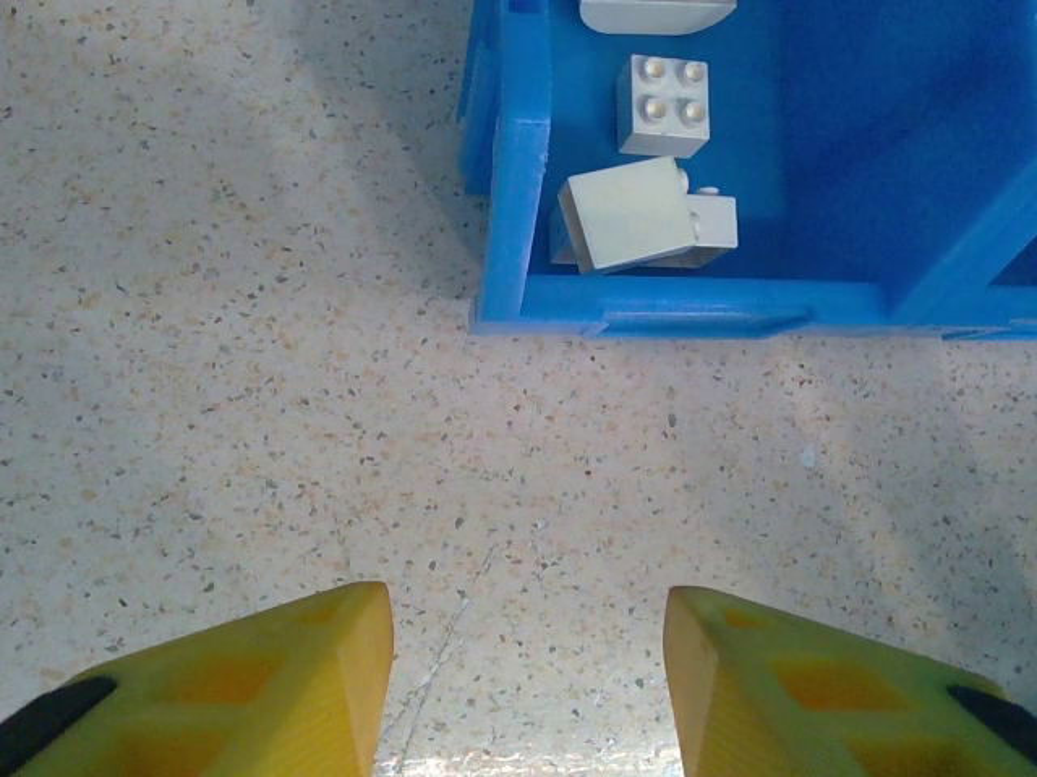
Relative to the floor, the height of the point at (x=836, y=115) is four centimetres.
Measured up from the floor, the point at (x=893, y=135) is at six centimetres.
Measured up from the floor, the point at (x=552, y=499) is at zero centimetres.
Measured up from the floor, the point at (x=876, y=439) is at zero centimetres.
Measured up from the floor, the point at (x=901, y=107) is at seven centimetres.
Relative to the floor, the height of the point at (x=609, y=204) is five centimetres.
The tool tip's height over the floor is fifteen centimetres.
